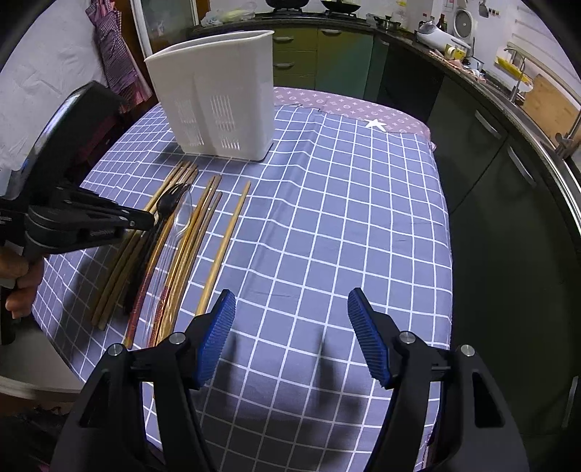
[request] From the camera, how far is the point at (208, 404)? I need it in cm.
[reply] It's roughly 14.3cm from the lens.
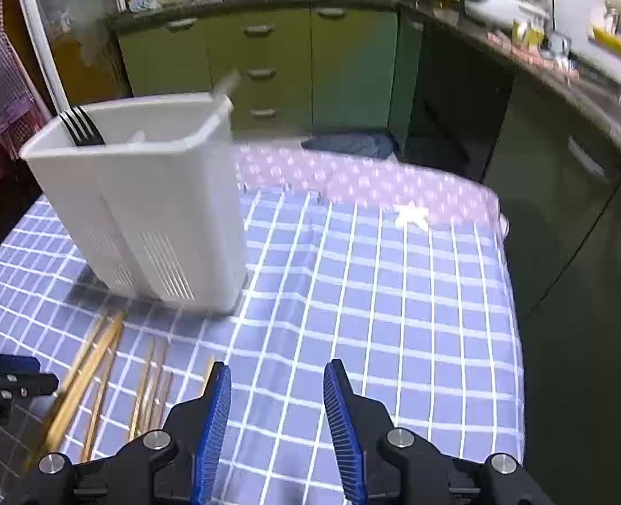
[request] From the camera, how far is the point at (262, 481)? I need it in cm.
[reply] It's roughly 19.2cm from the lens.
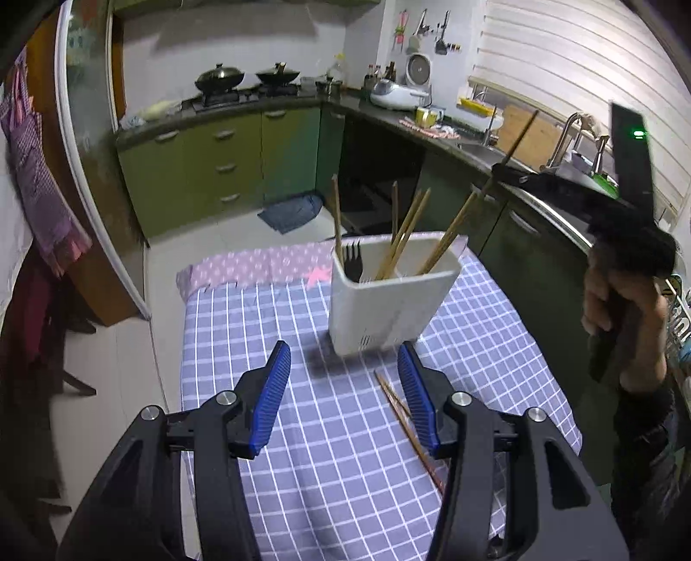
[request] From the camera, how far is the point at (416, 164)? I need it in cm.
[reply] It's roughly 104.8cm from the lens.
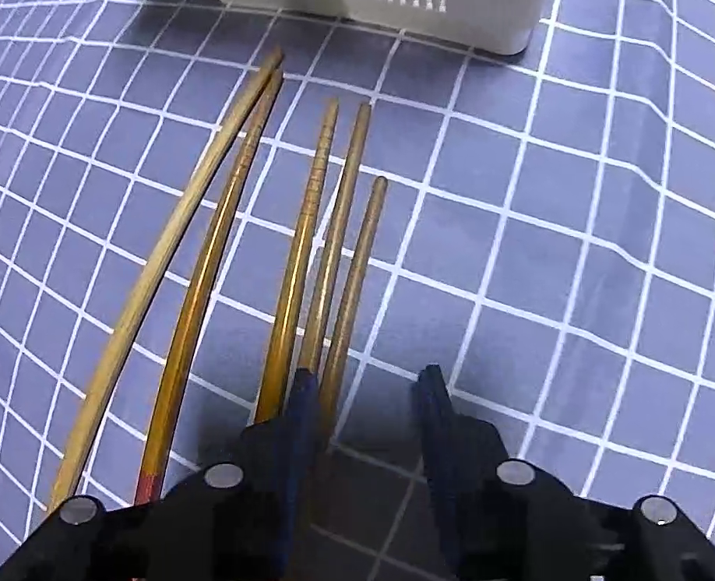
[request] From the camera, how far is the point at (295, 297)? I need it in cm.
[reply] It's roughly 14.6cm from the lens.
